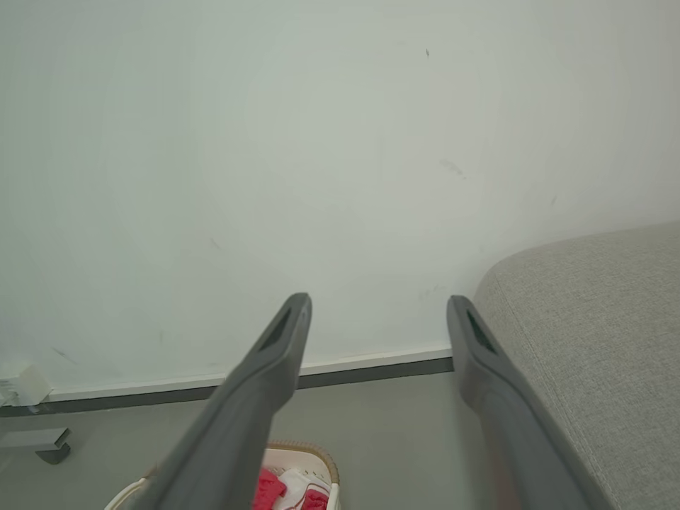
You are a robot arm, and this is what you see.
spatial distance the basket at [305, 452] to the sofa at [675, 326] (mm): 458
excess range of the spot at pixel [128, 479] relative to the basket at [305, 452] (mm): 201
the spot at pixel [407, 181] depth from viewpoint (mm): 559
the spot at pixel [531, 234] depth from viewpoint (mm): 565
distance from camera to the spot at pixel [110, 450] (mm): 762
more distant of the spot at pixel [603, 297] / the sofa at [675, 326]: spot at pixel [603, 297]
